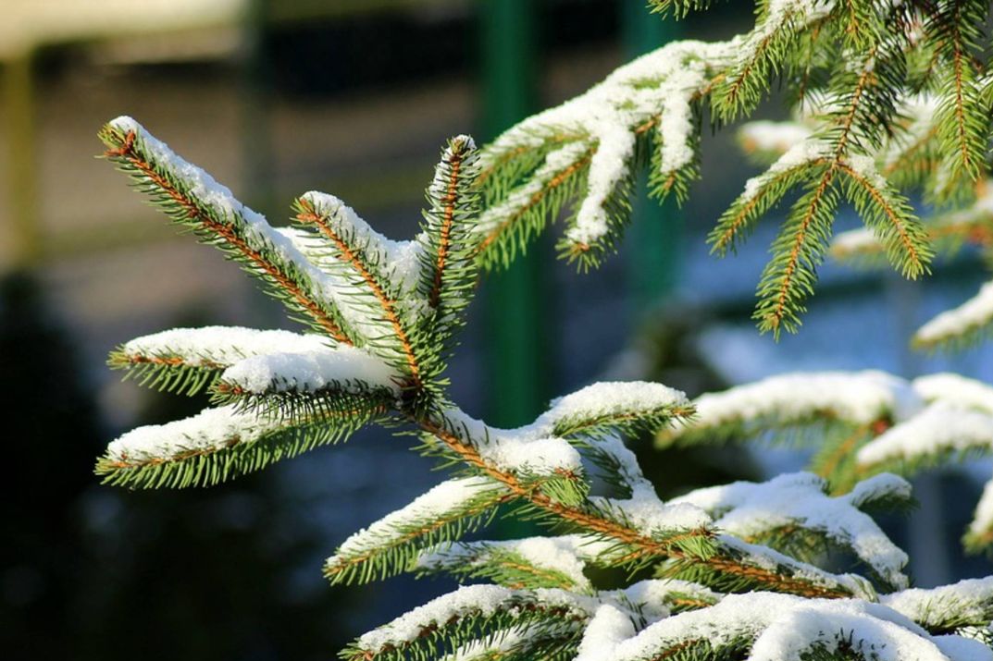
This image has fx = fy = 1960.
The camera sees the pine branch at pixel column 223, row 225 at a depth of 809 mm.
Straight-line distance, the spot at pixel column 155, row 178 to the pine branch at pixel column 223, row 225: 34 mm.
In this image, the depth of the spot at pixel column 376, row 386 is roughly 826 mm.
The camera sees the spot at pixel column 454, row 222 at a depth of 822 mm.
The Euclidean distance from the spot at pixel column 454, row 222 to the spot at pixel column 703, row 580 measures 240 mm.
